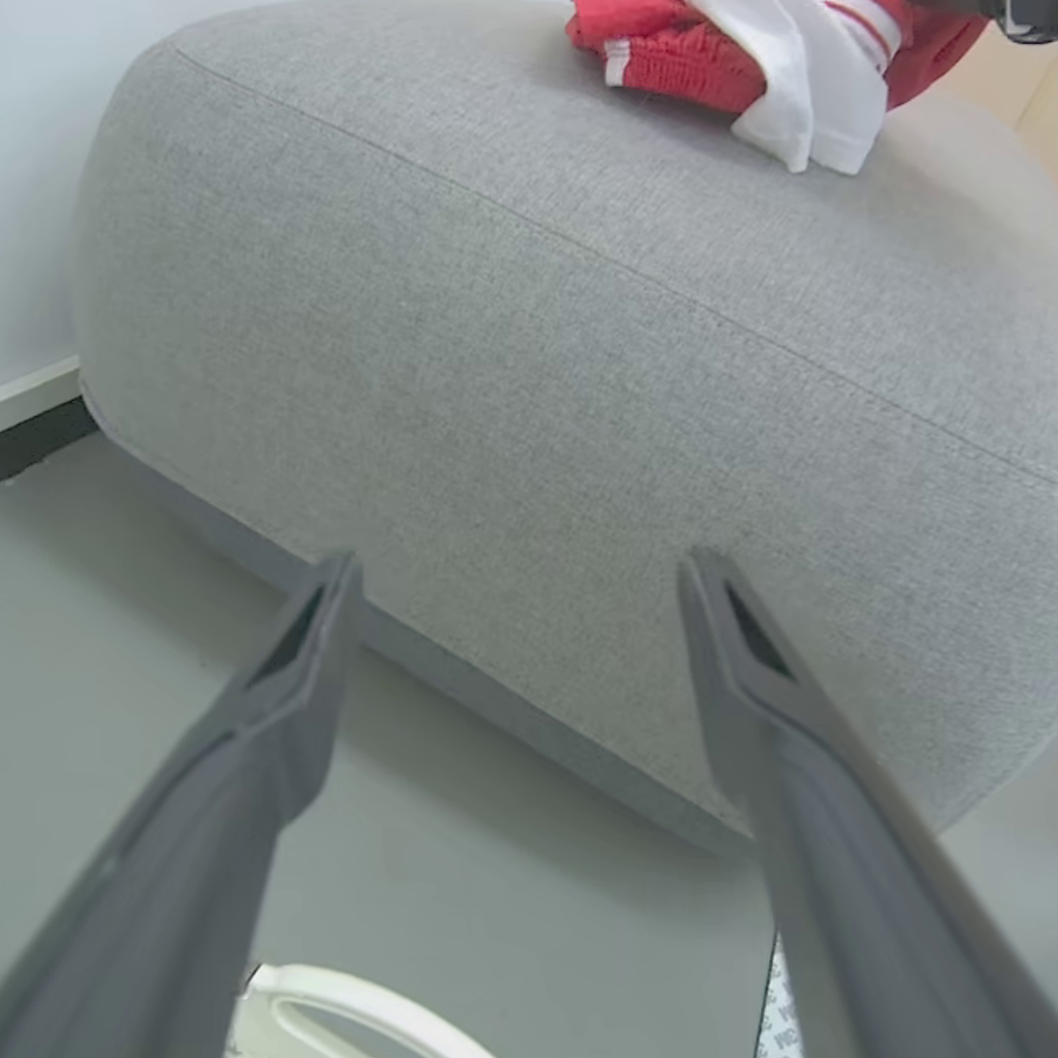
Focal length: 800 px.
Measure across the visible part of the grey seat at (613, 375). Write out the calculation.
Actual size ≈ 32.8 cm
Edge pixels: (531, 744), (675, 105)
Size in pixels = sqrt((675 - 531)^2 + (744 - 105)^2) = 655 px
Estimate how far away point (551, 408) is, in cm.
32.3
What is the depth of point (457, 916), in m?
0.401
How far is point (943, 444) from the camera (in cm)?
29.4
